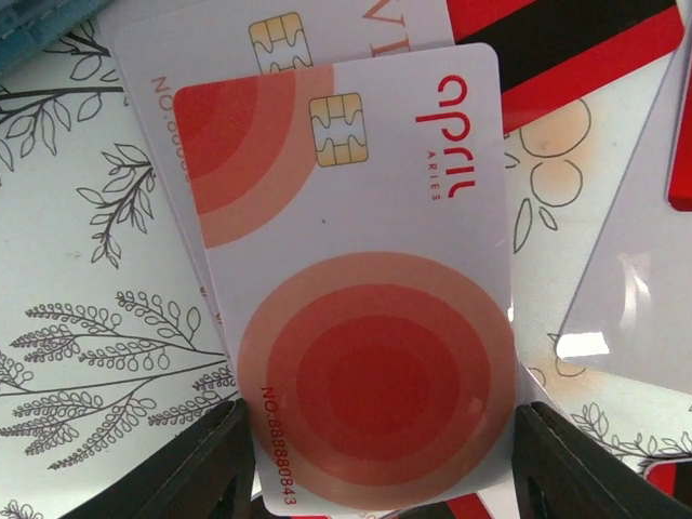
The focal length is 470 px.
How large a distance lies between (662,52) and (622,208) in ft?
0.088

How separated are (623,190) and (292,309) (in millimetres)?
64

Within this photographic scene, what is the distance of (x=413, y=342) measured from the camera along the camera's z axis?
0.284ft

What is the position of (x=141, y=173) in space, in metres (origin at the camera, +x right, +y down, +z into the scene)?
(-0.036, -0.015, 0.086)

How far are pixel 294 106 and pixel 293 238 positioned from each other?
2.2 cm

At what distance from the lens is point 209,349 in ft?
0.306

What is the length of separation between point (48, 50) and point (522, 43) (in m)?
0.080

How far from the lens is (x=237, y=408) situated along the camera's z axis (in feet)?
0.294

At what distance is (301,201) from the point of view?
0.082 metres

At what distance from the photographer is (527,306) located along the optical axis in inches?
3.47

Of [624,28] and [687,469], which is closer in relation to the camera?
[624,28]

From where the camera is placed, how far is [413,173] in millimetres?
79

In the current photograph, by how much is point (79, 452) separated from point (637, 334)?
11.7 cm

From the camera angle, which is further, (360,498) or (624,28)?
(360,498)

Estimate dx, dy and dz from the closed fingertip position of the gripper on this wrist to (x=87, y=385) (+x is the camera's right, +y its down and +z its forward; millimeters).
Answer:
(-60, -9, 3)

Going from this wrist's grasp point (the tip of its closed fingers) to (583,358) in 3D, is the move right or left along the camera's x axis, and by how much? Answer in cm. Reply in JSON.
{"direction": "right", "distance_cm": 4.0}

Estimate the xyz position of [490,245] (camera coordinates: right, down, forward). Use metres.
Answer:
(0.026, -0.002, 0.081)

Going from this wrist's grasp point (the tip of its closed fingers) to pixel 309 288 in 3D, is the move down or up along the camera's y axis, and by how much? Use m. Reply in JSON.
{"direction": "up", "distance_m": 0.029}

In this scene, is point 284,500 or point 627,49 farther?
point 284,500

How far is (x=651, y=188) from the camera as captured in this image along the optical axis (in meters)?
0.081

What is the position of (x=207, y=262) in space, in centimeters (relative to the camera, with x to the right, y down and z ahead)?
(-2.6, 0.1, 8.9)

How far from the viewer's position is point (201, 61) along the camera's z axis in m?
0.079

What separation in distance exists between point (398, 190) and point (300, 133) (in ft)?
0.062

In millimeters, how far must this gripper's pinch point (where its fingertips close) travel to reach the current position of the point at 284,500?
26

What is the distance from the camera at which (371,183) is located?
0.261ft
